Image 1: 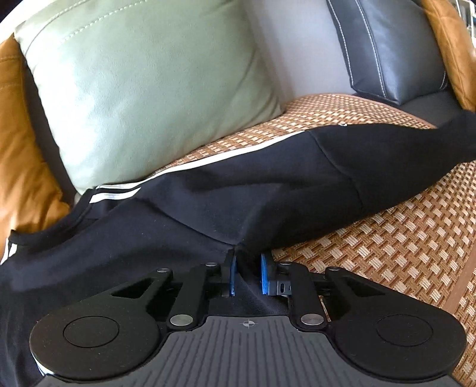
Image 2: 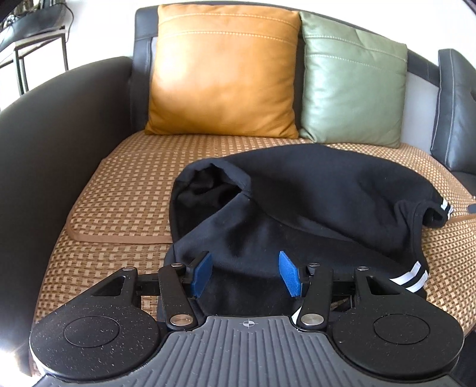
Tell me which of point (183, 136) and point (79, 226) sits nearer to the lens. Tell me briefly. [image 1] Point (79, 226).
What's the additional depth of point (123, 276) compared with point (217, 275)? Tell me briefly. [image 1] By about 6.1 cm.
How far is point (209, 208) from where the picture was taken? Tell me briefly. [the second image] Estimated at 32.0 cm.
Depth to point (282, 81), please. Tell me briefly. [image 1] Somewhere near 49.0 cm.
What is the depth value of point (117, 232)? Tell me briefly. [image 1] 18.6 cm from the camera.
